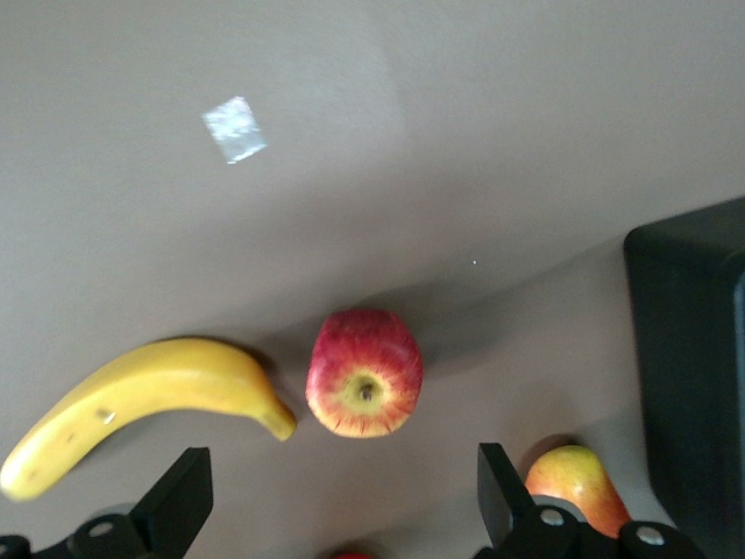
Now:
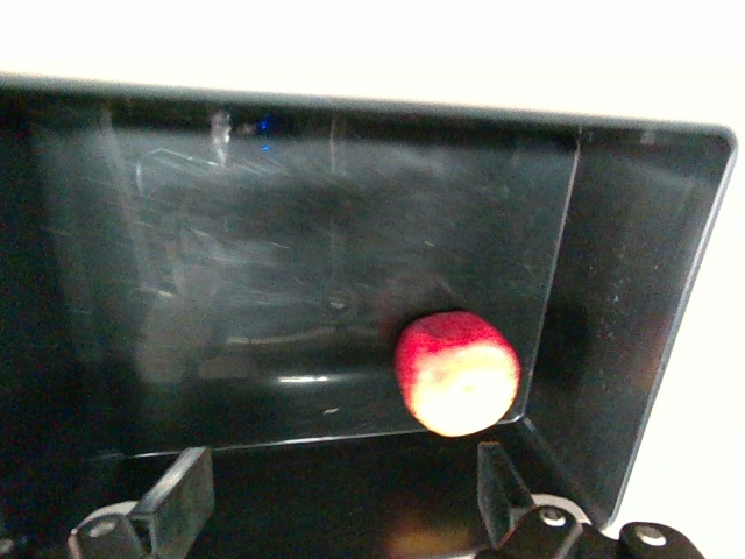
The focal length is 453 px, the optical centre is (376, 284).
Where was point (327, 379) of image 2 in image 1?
out of view
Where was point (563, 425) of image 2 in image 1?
out of view
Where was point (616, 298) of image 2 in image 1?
out of view
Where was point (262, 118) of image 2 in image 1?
out of view
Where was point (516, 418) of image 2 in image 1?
out of view
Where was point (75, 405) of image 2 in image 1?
[660, 464]
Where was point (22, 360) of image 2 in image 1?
[682, 435]
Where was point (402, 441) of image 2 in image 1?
out of view
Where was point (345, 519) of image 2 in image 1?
out of view
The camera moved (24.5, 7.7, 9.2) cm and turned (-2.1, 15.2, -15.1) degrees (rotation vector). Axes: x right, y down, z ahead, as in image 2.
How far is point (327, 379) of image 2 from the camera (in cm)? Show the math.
Same point in image 1: out of view, so can't triangulate
Depth ≈ 31.2 cm
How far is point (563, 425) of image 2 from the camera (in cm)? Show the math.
Same point in image 1: out of view, so can't triangulate
Depth ≈ 31.5 cm
